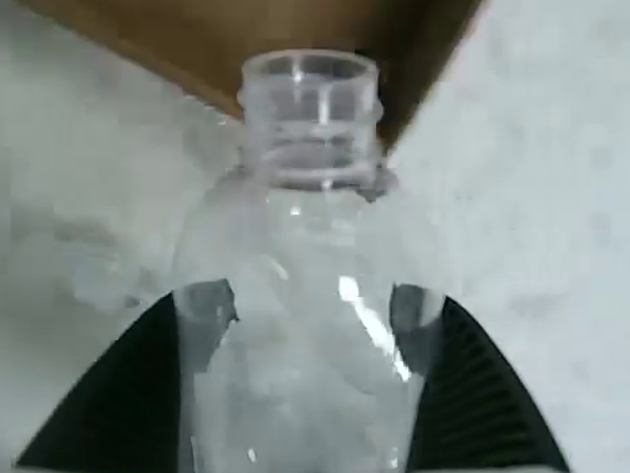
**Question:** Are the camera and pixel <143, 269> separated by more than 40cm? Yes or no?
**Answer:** no

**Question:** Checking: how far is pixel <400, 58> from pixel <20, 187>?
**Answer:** 14.6cm

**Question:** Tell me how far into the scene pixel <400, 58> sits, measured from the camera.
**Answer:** 19.5cm

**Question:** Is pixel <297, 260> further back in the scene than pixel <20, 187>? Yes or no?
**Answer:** no

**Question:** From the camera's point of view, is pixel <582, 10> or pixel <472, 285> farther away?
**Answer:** pixel <472, 285>

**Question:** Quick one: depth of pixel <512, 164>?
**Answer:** 21.1cm

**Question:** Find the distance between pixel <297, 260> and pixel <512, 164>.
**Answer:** 11.7cm

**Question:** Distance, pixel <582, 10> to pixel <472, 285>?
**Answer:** 10.1cm

